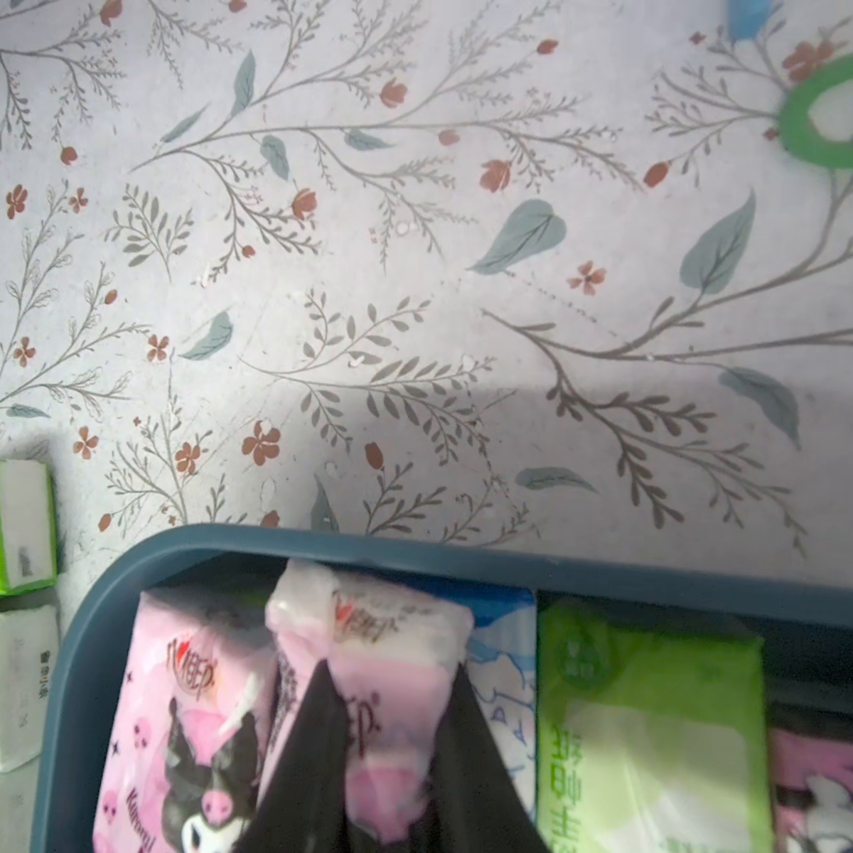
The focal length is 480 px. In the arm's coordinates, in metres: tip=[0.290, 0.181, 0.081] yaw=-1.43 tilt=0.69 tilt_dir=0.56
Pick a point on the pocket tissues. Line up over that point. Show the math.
Pocket tissues: pixel (184, 688)
Going straight down, the gripper lands at: (390, 690)
Offset right in the picture ≈ -0.057 m
Offset up in the picture ≈ -0.008 m
Picture right, in the arm's axes = (cos(yaw), sin(yaw)) = (cos(-1.43), sin(-1.43)) = (0.140, -0.990)
Picture up, in the arm's axes = (-sin(yaw), cos(yaw)) = (0.990, 0.140)
Move = offset right × picture right + offset up × picture up = -0.057 × (0.140, -0.990) + (-0.008) × (0.990, 0.140) = (-0.016, 0.055) m
Goal = tip + move = (0.290, 0.181) + (-0.016, 0.055) = (0.274, 0.236) m
Distance to move = √((-0.016)² + 0.055²) = 0.057 m
Lined up already (within 0.02 m)? 0.057 ≥ 0.02, so no
